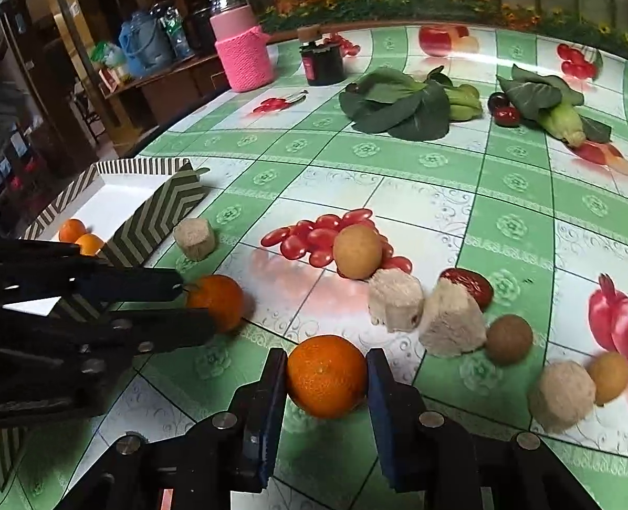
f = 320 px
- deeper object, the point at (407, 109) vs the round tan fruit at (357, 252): point at (407, 109)
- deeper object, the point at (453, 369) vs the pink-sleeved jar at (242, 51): pink-sleeved jar at (242, 51)
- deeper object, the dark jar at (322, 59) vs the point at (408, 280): dark jar at (322, 59)
